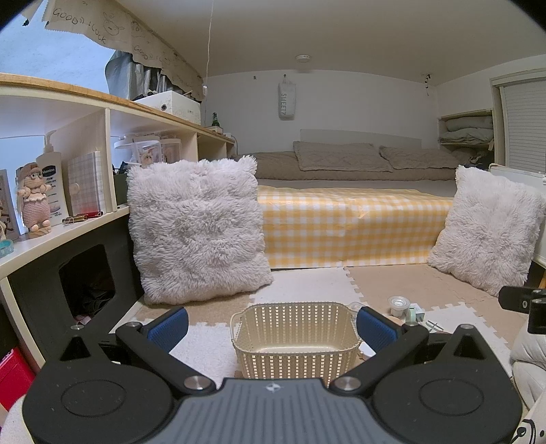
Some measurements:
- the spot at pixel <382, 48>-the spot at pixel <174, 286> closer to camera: spot at pixel <174, 286>
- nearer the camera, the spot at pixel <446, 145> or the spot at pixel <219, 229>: spot at pixel <219, 229>
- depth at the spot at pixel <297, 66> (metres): 1.8
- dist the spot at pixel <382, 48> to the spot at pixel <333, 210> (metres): 1.6
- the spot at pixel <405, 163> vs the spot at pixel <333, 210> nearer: spot at pixel <333, 210>
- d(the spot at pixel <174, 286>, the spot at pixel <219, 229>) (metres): 0.2
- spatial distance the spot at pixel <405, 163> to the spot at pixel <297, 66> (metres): 1.2
